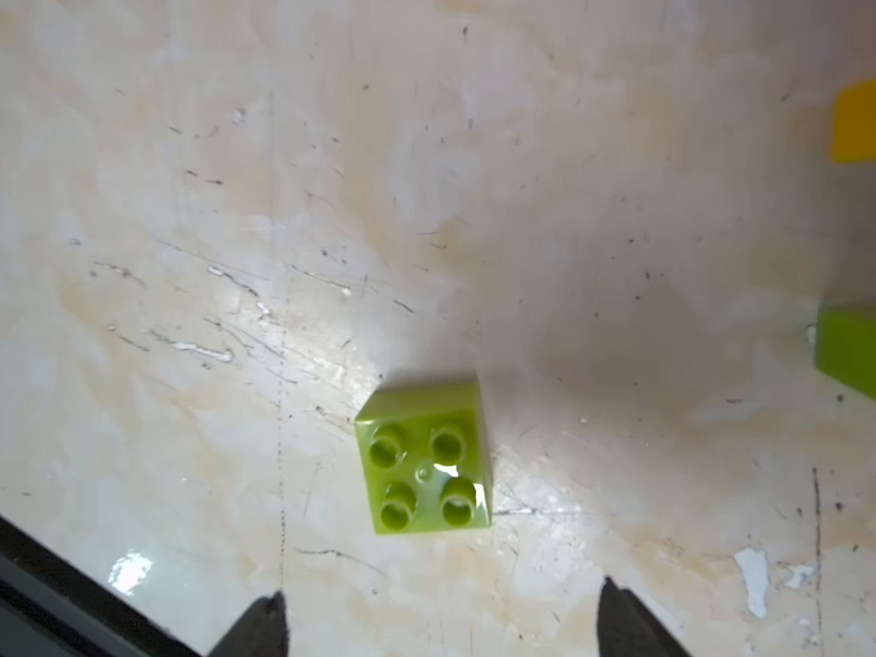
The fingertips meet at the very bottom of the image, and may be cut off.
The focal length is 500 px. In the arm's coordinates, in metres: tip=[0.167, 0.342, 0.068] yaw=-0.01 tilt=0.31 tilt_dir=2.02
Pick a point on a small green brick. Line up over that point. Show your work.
Small green brick: at (415, 425)
Going straight down, the gripper lands at: (461, 526)
Gap right in the image ≈ -0.012 m
Gap up in the image ≈ 0.023 m
Image right, in the arm's axes = (cos(yaw), sin(yaw)) = (cos(-0.01), sin(-0.01)) = (1.000, -0.010)
Image up, in the arm's axes = (-sin(yaw), cos(yaw)) = (0.010, 1.000)
Move = gap right · image right + gap up · image up = -0.012 · (1.000, -0.010) + 0.023 · (0.010, 1.000) = (-0.012, 0.023) m
Goal = tip + move = (0.167, 0.342) + (-0.012, 0.023) = (0.155, 0.365) m
Length of the move = √((-0.012)² + 0.023²) = 0.026 m
Lined up already (within 0.02 m)? 0.026 ≥ 0.02, so no
